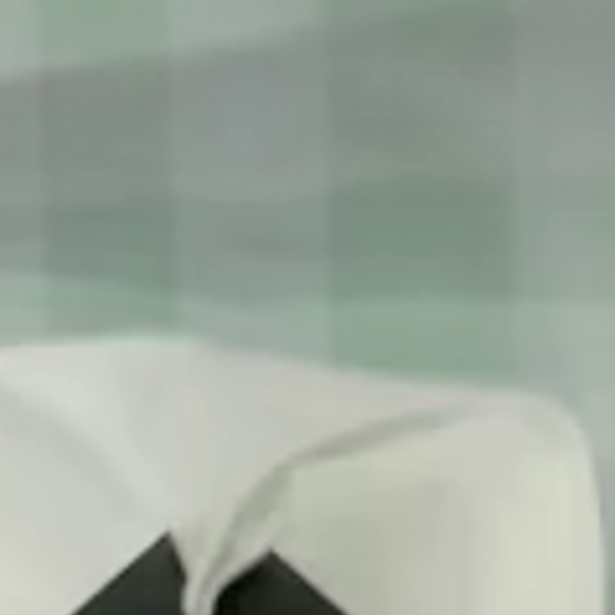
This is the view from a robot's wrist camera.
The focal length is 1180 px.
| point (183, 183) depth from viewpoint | 253 mm |
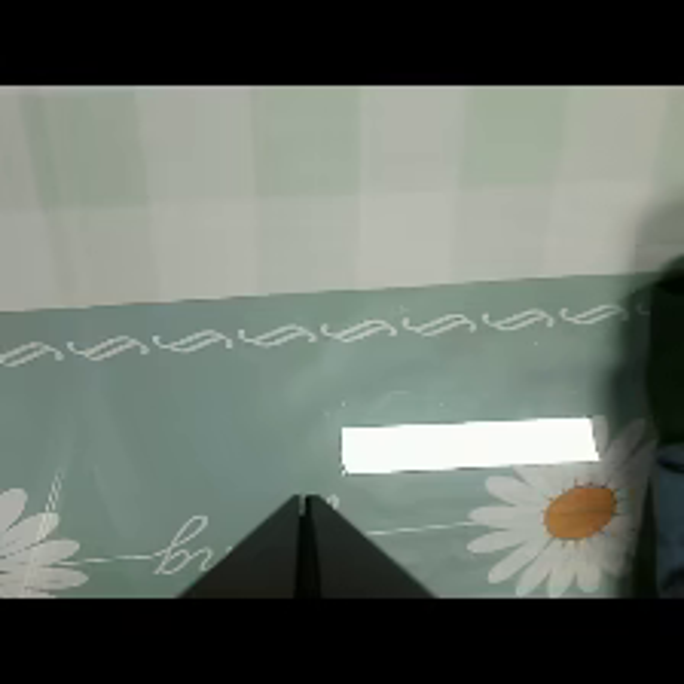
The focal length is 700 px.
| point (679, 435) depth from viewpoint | 315 mm |
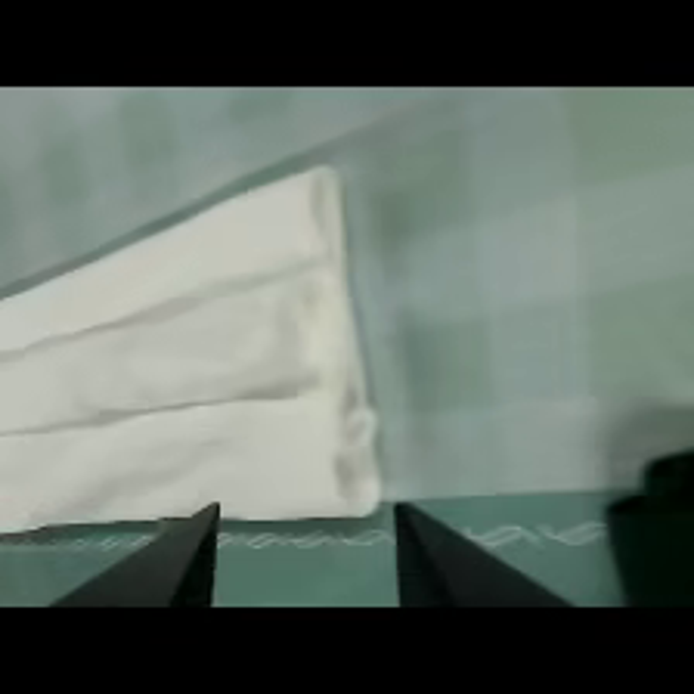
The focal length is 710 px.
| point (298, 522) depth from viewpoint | 388 mm |
